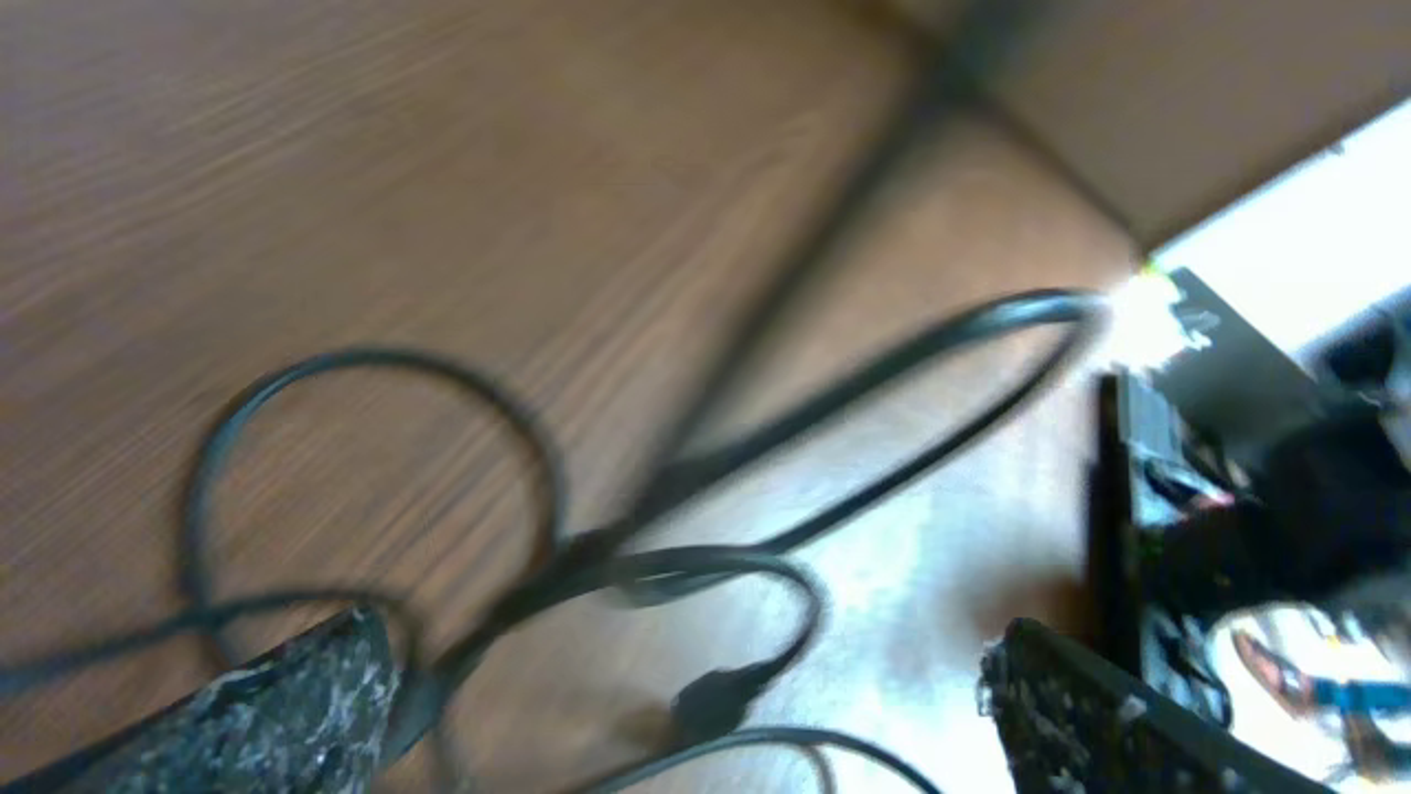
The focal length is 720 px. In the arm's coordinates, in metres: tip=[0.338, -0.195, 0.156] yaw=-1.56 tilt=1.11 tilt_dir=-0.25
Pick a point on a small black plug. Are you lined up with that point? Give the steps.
Small black plug: pixel (717, 695)
Where the gripper would land, going straight down: (448, 776)
Offset right in the picture ≈ 0.098 m
Offset up in the picture ≈ 0.034 m
Picture right, in the arm's axes = (cos(yaw), sin(yaw)) = (cos(-1.56), sin(-1.56)) = (0.011, -1.000)
Picture up, in the arm's axes = (-sin(yaw), cos(yaw)) = (1.000, 0.011)
Move = offset right × picture right + offset up × picture up = 0.098 × (0.011, -1.000) + 0.034 × (1.000, 0.011) = (0.035, -0.098) m
Goal = tip + move = (0.338, -0.195) + (0.035, -0.098) = (0.373, -0.293) m
Length of the move = √(0.035² + (-0.098)²) = 0.104 m
Lined up (within 0.02 m)? 0.104 ≥ 0.02, so no
